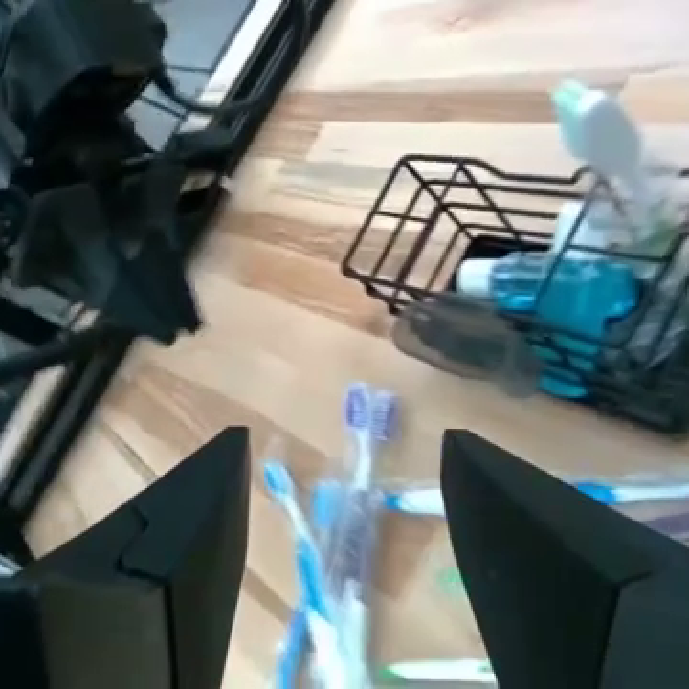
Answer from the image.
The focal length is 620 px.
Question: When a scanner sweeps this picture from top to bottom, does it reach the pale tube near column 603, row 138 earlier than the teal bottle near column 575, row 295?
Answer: Yes.

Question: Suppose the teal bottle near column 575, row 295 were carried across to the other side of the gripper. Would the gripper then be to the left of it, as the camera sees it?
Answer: No.

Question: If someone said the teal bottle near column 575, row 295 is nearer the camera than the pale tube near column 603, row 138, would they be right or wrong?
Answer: Wrong.

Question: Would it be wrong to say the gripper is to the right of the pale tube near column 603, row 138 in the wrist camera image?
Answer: Yes.

